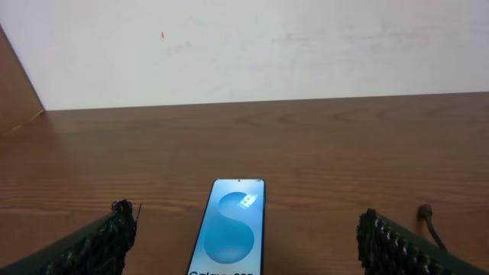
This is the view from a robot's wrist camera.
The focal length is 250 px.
To face the phone at (228, 248) head-on, the arm should shift in its camera frame down.
The along-axis distance from the fingertips to the phone at (228, 248) works out to 113 millimetres.
Lining my fingers up with the phone at (228, 248) takes a sideways move of 19 millimetres left.
